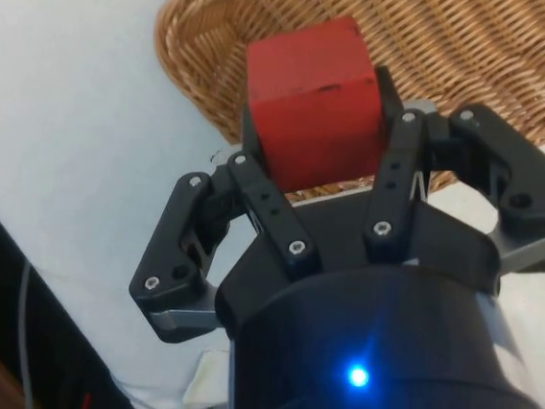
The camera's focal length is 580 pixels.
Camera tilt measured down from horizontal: 45°
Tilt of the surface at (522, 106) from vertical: 16°
